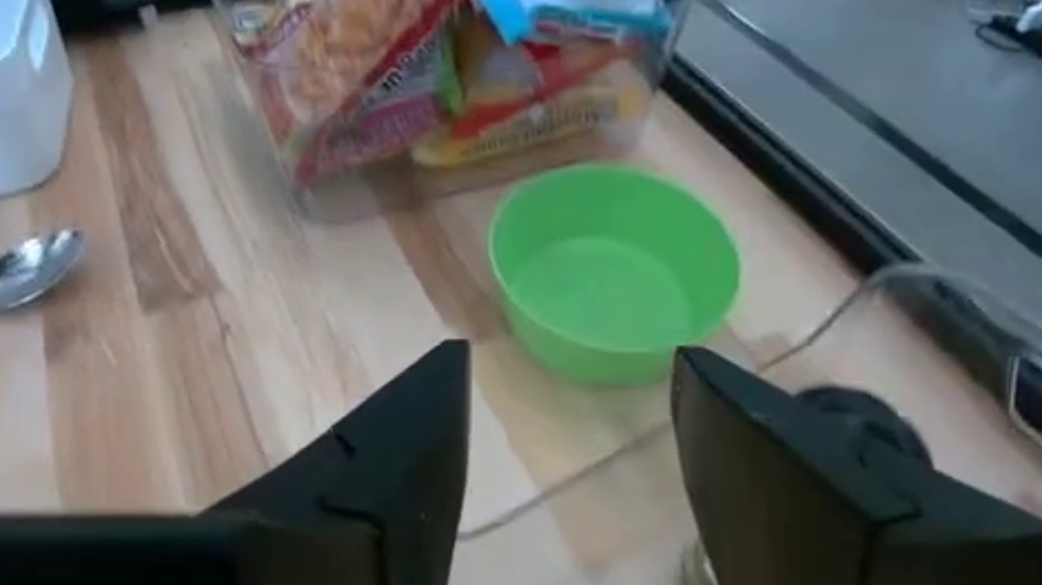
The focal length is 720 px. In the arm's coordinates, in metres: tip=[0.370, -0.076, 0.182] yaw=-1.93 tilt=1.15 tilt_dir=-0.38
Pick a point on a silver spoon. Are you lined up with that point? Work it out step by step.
Silver spoon: pixel (21, 275)
Where the gripper would land if lowered vertically: below the picture
Offset right in the picture: about -0.235 m
Offset up in the picture: about 0.169 m
Picture right, in the arm's axes = (cos(yaw), sin(yaw)) = (cos(-1.93), sin(-1.93)) = (-0.352, -0.936)
Picture up, in the arm's axes = (-sin(yaw), cos(yaw)) = (0.936, -0.352)
Move = offset right * picture right + offset up * picture up = -0.235 * (-0.352, -0.936) + 0.169 * (0.936, -0.352) = (0.241, 0.160) m
Goal = tip + move = (0.370, -0.076) + (0.241, 0.160) = (0.611, 0.084) m
Length of the move = sqrt(0.241^2 + 0.160^2) = 0.289 m
Lined up (within 0.02 m)? 0.289 >= 0.02, so no
